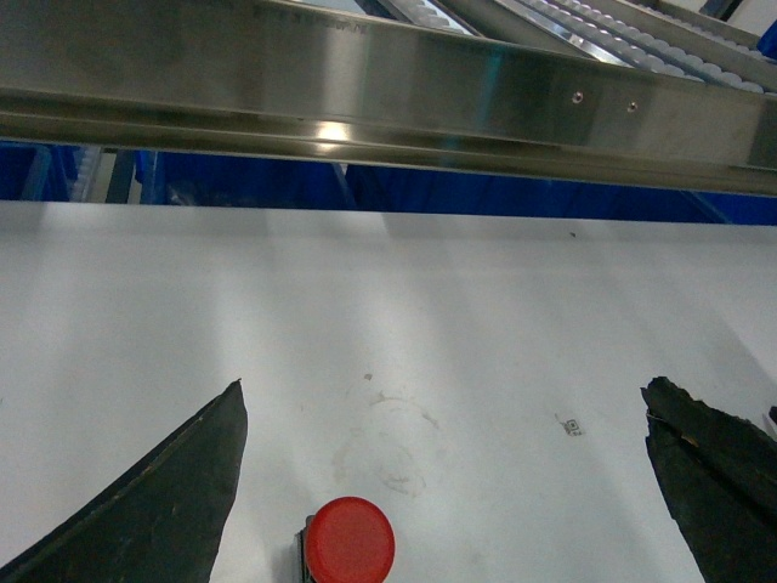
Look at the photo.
Gripper needs to face the round red button cap @ [349, 541]. What's the shift across and up/down? I need it in inches.
left: 1.2 in, then down: 4.7 in
How far does the TCP still need to travel forward to reach the level of the round red button cap @ [349, 541]? I need it in inches.
roughly 2.0 in
